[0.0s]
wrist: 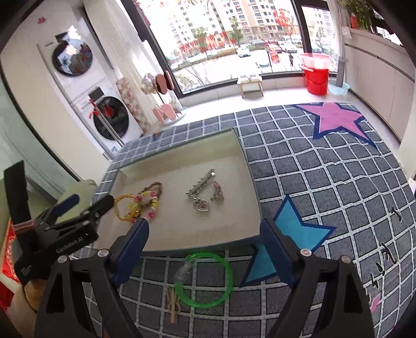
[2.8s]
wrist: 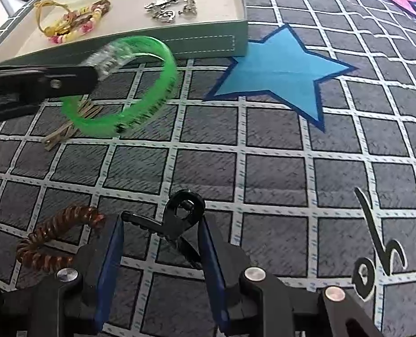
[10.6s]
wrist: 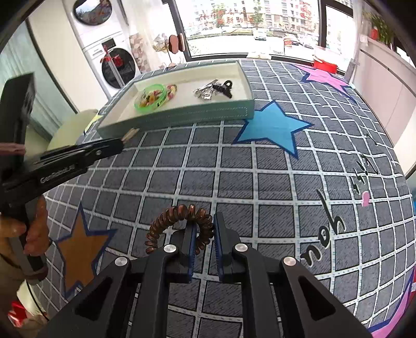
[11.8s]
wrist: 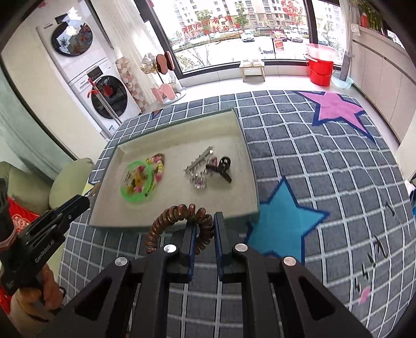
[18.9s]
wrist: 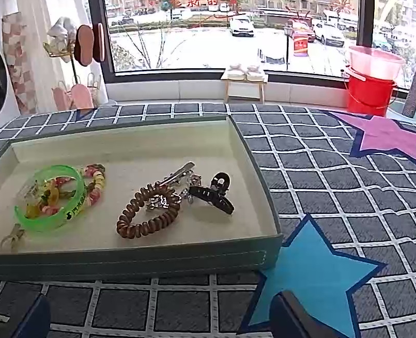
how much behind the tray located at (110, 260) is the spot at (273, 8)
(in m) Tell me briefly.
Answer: 1.63m more distance.
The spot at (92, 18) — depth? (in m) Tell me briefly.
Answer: 1.84m or so.
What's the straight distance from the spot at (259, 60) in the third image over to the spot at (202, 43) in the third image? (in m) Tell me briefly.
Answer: About 1.78m.
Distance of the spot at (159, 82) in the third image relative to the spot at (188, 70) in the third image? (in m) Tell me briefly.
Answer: About 0.08m, straight-line.
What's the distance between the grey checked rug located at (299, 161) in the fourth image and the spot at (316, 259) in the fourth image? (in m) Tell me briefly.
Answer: About 0.15m.
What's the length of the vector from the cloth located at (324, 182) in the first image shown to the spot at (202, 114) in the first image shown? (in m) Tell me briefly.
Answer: My estimate is 1.66m.
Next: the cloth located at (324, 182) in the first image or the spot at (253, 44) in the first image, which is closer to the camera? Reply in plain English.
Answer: The cloth located at (324, 182) in the first image, I think.
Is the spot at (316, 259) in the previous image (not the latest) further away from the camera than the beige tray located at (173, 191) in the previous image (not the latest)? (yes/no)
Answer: no
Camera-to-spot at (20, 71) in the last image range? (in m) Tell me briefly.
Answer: Approximately 1.63m.
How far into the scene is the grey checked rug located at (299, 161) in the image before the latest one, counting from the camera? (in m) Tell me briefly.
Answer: Somewhere near 0.22m.
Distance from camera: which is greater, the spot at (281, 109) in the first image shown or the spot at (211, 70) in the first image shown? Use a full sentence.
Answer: I think the spot at (211, 70) in the first image shown.
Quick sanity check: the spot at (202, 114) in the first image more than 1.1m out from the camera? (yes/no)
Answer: yes
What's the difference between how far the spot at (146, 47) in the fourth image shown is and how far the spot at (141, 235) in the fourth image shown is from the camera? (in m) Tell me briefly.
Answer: 1.08m behind.
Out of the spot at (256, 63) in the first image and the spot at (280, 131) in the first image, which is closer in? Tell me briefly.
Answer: That's the spot at (280, 131) in the first image.
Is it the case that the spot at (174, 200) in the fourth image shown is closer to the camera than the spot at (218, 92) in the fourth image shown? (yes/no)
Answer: yes
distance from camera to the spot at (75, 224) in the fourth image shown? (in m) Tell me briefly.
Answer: 0.29m, roughly.
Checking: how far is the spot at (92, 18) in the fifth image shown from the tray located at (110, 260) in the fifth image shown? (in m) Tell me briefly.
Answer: My estimate is 2.07m.
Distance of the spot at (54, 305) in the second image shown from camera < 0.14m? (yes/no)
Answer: yes
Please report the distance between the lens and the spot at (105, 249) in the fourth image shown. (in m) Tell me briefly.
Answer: Maybe 0.23m.
